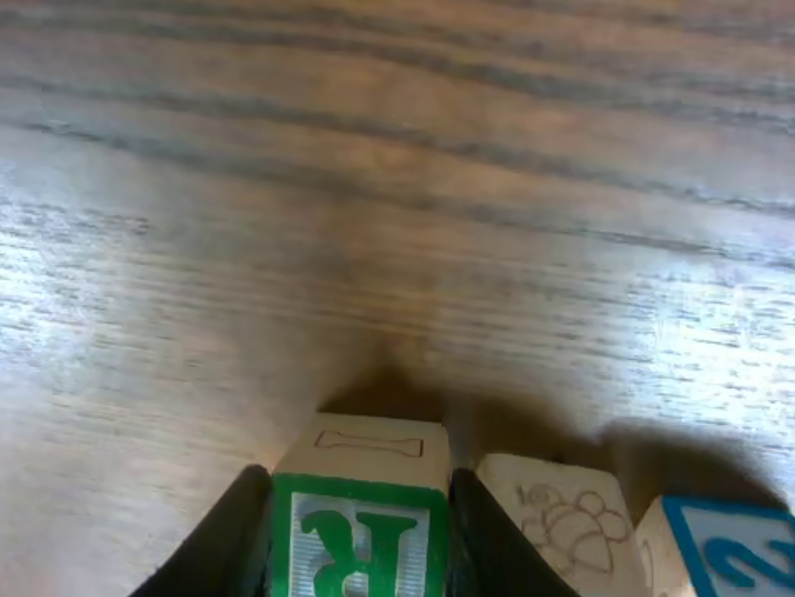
- How far must I translate sideways so my jaws align with the green block seen at x=360, y=547?
- Right: 0.1 cm
- How far away does the green block seen at x=360, y=547 sit from the point where this was shot?
A) 4.4 cm
B) 29.4 cm
C) 15.6 cm
D) 8.3 cm
- D
